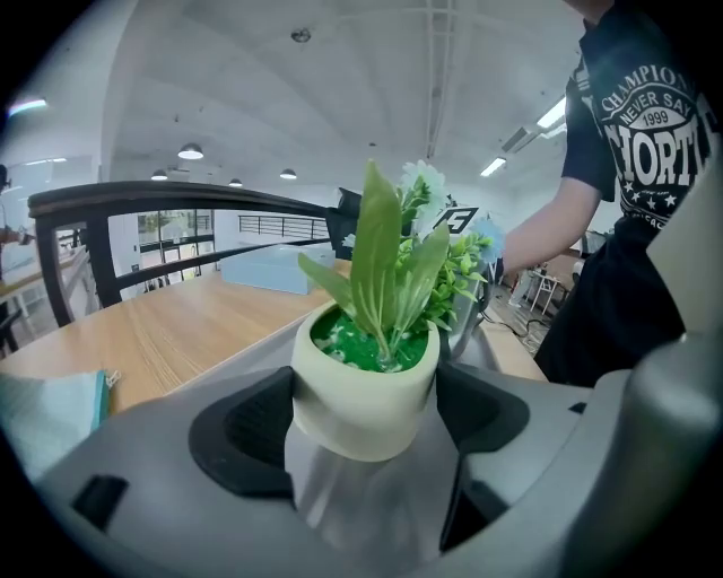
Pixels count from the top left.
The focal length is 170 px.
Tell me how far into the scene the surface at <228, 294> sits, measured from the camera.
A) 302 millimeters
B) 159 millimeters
A) 302 millimeters
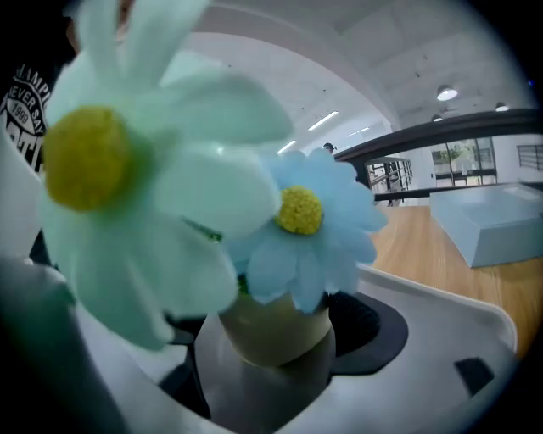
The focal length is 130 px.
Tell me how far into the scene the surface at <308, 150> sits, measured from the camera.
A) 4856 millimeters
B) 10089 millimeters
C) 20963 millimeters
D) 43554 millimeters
A) 4856 millimeters
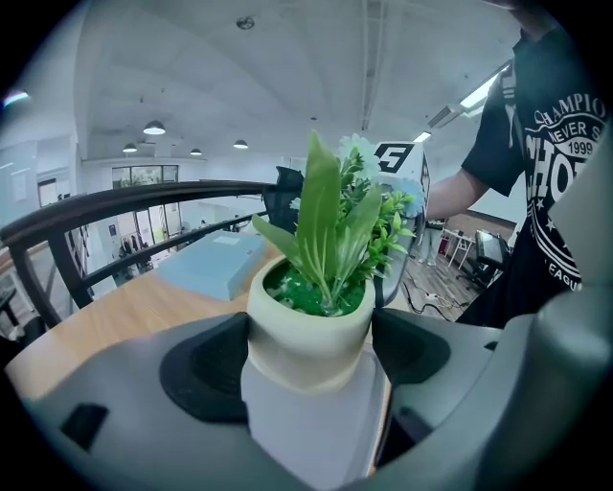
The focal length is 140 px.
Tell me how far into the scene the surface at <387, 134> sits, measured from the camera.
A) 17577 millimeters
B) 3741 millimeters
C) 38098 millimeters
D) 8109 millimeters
B) 3741 millimeters
